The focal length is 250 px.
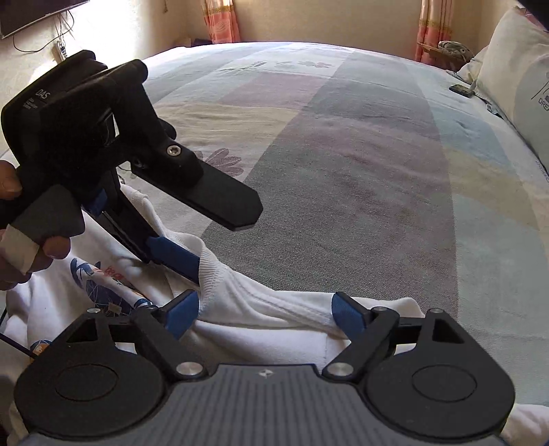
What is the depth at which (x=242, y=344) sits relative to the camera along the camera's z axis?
12.8 centimetres

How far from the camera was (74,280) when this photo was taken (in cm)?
19.4

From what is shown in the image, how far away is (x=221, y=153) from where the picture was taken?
0.326m

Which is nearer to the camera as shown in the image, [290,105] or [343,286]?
[343,286]

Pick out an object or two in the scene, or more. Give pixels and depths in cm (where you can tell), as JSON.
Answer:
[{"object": "white sweatshirt", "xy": [275, 304], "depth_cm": 13.8}, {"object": "ribbed band", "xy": [207, 277]}]

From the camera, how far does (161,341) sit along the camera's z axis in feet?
0.222

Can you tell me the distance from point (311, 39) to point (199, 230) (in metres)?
2.321

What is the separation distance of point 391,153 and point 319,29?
7.086 feet

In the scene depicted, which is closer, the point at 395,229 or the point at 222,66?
the point at 395,229

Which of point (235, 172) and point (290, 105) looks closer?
point (235, 172)

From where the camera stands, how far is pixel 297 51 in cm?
82.1

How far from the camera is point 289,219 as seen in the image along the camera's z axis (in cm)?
24.0

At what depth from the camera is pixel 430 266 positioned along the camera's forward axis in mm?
194

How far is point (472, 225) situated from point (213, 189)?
0.278 meters

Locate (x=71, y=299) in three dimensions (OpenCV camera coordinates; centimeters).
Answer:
(-18.9, 6.2, 19.1)

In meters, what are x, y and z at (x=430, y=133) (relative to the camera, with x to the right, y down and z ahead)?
(0.277, -0.172, 0.339)

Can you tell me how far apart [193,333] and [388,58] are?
4.125 ft

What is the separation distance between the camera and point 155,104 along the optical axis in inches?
19.43
